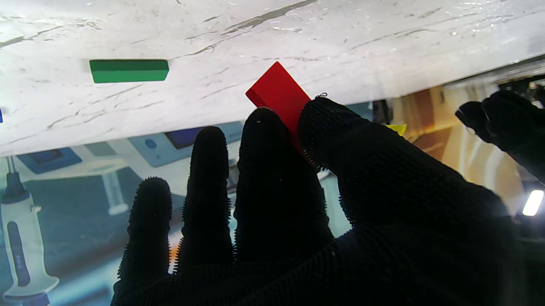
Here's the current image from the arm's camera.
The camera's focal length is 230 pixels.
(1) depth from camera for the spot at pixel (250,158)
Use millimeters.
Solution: 102 millimeters
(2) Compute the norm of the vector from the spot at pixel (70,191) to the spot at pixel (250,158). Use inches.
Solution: 22 inches
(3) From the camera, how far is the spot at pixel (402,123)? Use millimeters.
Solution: 1086 millimeters
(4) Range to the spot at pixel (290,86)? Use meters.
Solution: 0.10 meters
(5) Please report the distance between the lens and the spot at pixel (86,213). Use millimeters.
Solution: 490 millimeters
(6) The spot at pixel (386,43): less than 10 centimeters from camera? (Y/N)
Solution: N
